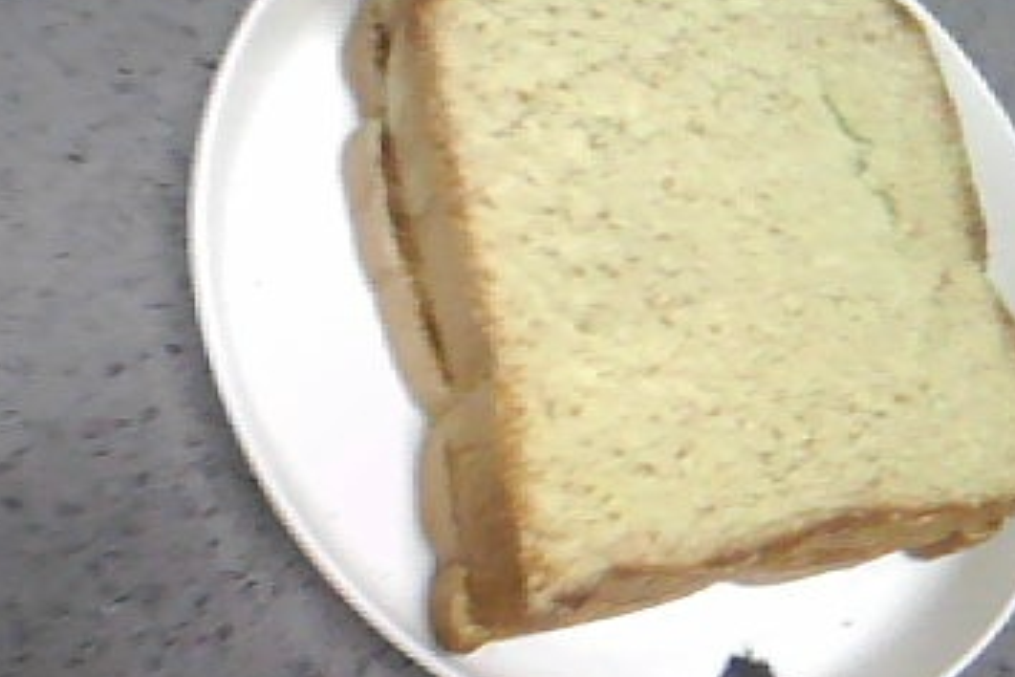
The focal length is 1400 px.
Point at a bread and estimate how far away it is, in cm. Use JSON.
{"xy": [706, 337], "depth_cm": 23.8}
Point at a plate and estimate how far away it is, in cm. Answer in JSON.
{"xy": [870, 638], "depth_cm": 27.1}
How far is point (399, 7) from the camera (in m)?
0.25
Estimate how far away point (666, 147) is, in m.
0.25
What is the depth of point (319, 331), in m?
0.26
